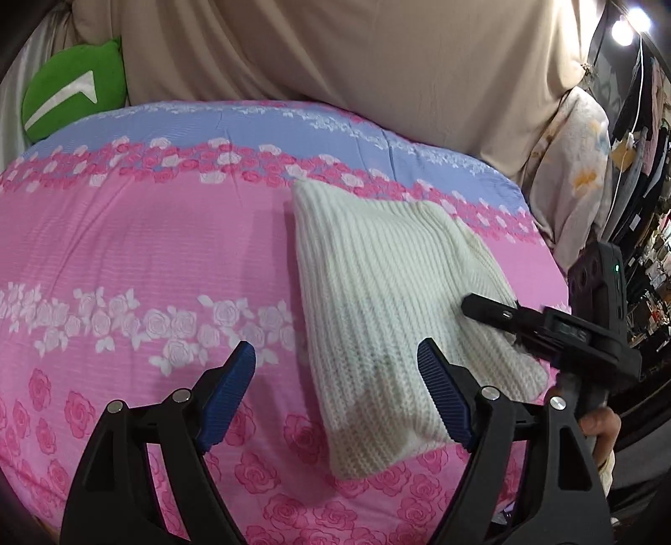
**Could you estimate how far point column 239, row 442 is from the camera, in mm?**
137

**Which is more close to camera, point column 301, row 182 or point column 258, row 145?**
point column 301, row 182

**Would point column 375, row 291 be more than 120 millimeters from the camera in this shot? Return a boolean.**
true

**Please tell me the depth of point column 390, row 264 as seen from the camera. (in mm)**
213

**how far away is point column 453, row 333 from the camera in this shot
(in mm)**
204

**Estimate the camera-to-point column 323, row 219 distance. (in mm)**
225

